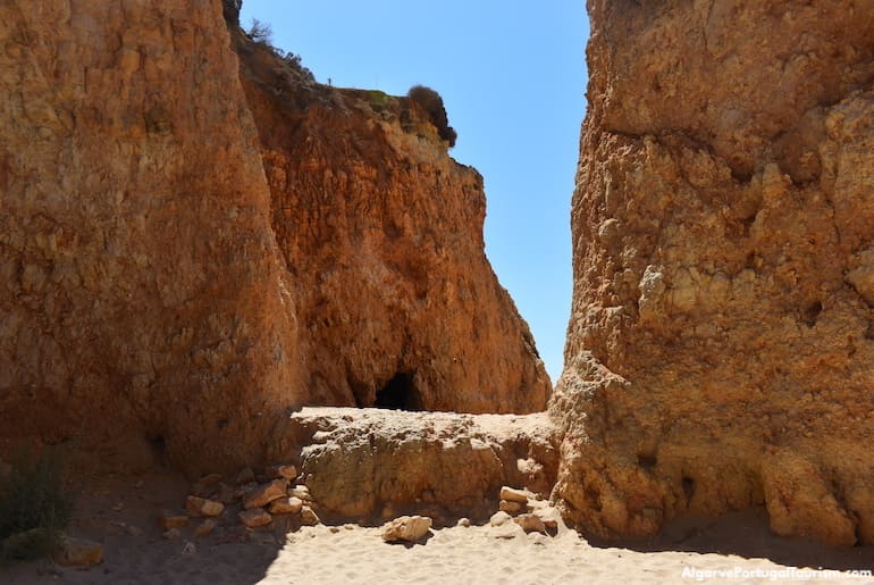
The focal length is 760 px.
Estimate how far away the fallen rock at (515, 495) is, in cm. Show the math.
Endpoints: (499, 492), (528, 498)
Real size ≈ 29.1 cm
Apparent size = √((528 − 499)² + (498 − 492)²) = 30 px
Distance from the camera = focal length × real size ÷ apparent size = 760 × 29.1 ÷ 30 = 737.2 cm
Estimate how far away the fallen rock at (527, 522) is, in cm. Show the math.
Endpoints: (515, 522), (544, 523)
Real size ≈ 27.3 cm
Apparent size = √((544 − 515)² + (523 − 522)²) = 29 px
Distance from the camera = focal length × real size ÷ apparent size = 760 × 27.3 ÷ 29 = 715.4 cm
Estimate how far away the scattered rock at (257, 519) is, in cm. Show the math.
Endpoints: (240, 520), (271, 516)
Real size ≈ 30.5 cm
Apparent size = √((271 − 240)² + (520 − 516)²) = 31 px
Distance from the camera = focal length × real size ÷ apparent size = 760 × 30.5 ÷ 31 = 747.7 cm
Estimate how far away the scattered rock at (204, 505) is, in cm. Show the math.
Endpoints: (185, 502), (223, 511)
Real size ≈ 38.2 cm
Apparent size = √((223 − 185)² + (511 − 502)²) = 39 px
Distance from the camera = focal length × real size ÷ apparent size = 760 × 38.2 ÷ 39 = 744.4 cm
